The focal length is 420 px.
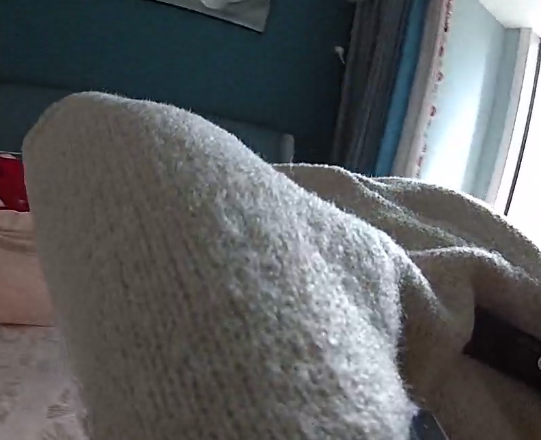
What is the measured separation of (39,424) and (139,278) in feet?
2.35

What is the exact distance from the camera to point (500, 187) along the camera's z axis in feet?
7.63

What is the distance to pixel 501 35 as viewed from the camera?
6.960 feet

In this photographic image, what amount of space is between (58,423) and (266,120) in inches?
71.62

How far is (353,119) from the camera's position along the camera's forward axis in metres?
2.30

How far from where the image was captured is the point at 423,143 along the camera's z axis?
2.02 m

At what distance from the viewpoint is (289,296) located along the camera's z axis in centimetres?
8.2

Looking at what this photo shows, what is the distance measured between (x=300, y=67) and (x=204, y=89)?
57.1 cm

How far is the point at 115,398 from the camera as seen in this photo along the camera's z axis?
2.84 inches

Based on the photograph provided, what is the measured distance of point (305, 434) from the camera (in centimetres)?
6.5

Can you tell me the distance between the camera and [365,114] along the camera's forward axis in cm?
211.9

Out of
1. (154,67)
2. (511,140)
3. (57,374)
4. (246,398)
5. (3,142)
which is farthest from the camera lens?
(511,140)

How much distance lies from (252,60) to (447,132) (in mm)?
1092

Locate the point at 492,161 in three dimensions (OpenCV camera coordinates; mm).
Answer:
(1346, -388, 2310)

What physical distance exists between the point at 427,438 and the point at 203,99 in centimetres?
200.0

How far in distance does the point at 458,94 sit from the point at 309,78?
82.0cm

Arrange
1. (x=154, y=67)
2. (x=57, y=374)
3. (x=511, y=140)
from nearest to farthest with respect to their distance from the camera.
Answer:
(x=57, y=374) → (x=154, y=67) → (x=511, y=140)

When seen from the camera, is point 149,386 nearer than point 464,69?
Yes

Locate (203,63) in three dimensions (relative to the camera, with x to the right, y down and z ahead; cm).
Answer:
(-31.3, -75.1, 189.4)

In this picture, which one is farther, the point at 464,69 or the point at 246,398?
the point at 464,69

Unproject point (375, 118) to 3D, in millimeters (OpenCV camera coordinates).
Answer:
(534, -528, 2081)

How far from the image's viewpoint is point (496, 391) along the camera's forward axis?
14.2cm

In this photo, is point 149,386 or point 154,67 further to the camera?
point 154,67
